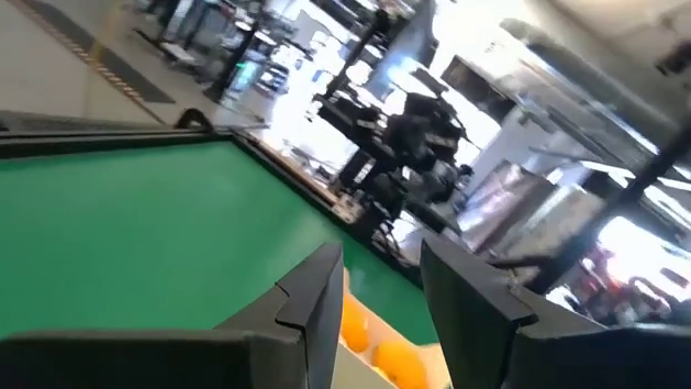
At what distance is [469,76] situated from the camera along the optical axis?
4463 mm

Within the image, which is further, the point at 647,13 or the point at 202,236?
the point at 647,13

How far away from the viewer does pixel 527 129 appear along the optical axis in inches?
171.68

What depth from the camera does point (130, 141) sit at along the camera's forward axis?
0.511 metres

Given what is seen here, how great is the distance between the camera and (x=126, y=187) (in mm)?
440

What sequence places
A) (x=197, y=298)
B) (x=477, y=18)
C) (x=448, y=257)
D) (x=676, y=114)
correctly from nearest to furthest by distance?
(x=448, y=257) → (x=197, y=298) → (x=676, y=114) → (x=477, y=18)

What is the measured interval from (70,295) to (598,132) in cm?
488.0

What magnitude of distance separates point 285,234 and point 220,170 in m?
0.175

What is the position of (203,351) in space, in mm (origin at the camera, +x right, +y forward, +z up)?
(-14, 34, -15)

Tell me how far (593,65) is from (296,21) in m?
3.317

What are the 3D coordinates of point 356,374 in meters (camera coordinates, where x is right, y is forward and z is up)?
(0.010, 0.311, -0.158)

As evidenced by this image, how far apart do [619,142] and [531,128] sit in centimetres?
90.5

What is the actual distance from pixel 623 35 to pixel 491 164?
1.804 metres

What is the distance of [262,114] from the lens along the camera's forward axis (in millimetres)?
4674

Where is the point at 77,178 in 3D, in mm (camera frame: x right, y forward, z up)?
(-301, 397, 18)

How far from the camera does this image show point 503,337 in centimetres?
6.1

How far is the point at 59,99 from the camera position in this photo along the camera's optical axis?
2182 mm

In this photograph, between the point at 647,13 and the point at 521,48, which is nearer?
the point at 647,13

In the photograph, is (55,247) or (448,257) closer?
(448,257)

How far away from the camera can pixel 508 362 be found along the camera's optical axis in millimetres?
59

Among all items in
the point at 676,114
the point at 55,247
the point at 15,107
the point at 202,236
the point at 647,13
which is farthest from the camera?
the point at 676,114

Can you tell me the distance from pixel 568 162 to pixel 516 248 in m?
1.202

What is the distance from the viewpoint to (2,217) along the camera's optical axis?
30.4cm
